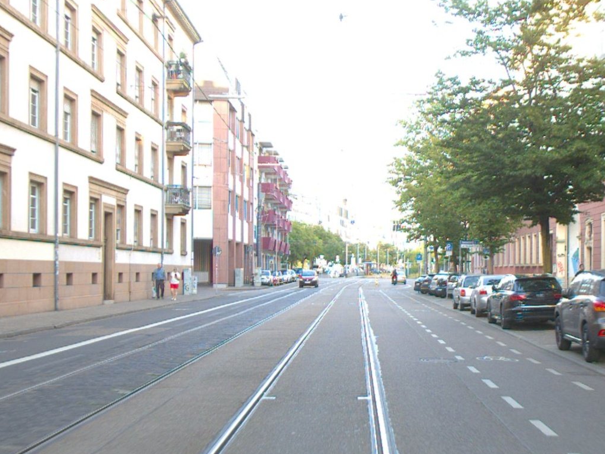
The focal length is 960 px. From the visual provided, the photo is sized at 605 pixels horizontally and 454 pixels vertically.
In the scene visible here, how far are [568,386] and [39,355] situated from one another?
9550mm

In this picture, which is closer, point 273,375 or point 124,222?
point 273,375

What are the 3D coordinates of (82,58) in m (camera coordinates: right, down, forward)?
(-8.12, -5.93, 36.76)

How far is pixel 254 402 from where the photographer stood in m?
11.2

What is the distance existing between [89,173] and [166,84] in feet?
51.7

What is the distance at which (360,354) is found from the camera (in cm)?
1745

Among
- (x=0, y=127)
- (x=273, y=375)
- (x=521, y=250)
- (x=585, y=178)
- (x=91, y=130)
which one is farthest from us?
(x=521, y=250)

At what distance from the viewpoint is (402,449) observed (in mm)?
8213

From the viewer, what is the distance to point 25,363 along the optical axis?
53.1 ft

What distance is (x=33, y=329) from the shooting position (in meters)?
25.3

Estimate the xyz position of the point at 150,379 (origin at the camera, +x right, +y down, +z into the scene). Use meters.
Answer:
(-2.17, 2.08, 13.94)

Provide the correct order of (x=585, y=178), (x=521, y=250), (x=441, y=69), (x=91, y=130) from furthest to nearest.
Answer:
1. (x=521, y=250)
2. (x=91, y=130)
3. (x=441, y=69)
4. (x=585, y=178)

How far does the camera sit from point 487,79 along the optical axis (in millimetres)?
29800

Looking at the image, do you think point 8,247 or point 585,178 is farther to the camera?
point 8,247

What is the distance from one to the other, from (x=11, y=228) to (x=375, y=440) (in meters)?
22.8

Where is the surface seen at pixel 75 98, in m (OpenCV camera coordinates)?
(-8.20, -4.43, 35.98)

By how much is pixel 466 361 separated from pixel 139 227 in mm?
31777

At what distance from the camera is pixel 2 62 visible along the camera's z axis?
29.3 m

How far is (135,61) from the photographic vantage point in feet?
148

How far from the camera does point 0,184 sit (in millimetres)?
29300

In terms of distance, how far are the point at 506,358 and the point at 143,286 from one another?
31635 mm

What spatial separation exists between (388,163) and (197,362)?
49.4 metres
